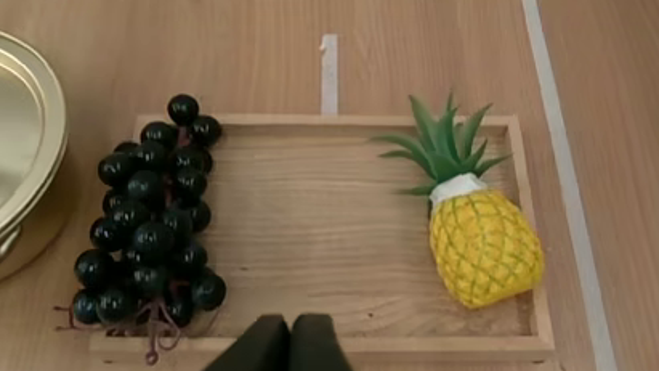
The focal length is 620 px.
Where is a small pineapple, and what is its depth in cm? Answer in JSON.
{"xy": [489, 256], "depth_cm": 33.4}
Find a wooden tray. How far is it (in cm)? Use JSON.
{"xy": [311, 232], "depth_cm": 39.9}
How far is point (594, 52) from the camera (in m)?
0.485
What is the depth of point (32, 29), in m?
0.489
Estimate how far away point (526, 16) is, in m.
0.502
